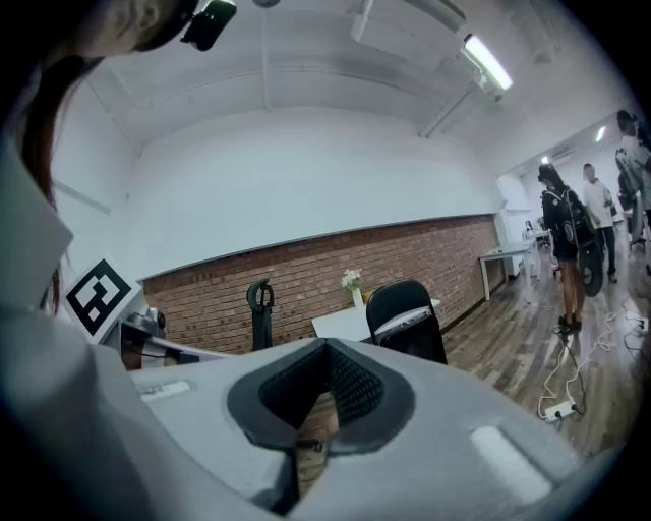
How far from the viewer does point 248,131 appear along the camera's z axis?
1.18 metres

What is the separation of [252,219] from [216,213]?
0.33 meters

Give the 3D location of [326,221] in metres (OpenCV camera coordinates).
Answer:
(-0.014, -0.333, 1.256)

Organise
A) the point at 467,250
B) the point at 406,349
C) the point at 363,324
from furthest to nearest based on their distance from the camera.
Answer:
the point at 467,250 → the point at 363,324 → the point at 406,349

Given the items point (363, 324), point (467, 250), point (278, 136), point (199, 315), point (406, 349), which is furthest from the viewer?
point (467, 250)

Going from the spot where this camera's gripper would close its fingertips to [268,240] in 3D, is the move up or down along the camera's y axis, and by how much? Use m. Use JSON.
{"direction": "up", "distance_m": 0.214}

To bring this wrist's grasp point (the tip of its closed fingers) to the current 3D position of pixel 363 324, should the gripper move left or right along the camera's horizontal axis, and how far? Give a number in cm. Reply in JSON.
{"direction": "right", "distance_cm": 22.8}

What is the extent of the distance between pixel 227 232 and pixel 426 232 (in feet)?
6.77

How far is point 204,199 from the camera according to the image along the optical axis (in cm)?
104.9

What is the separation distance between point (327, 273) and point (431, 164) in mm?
2069

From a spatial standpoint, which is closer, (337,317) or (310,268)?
(337,317)

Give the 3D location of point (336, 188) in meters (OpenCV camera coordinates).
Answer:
(0.076, -0.653, 1.306)

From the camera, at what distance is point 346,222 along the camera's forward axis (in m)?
1.29

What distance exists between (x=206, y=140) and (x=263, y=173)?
2.681ft

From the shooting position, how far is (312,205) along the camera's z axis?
4.084 ft

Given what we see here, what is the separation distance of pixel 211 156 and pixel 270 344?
1.68 meters

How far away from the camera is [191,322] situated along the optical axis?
103.6 centimetres

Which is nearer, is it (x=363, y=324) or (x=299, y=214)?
(x=363, y=324)

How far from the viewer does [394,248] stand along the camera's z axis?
1.51m

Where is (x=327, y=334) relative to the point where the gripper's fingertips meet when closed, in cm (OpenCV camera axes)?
(0.3, 38.5, 76.4)

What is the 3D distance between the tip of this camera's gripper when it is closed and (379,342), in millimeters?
761

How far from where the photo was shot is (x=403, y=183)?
149.3 centimetres

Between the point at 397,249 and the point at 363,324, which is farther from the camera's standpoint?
the point at 397,249

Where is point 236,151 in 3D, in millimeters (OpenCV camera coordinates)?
(-857, -1036, 1136)

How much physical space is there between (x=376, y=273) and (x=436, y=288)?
0.86 metres

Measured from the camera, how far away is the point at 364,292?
1.39 m

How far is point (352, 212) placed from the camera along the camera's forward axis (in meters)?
1.32
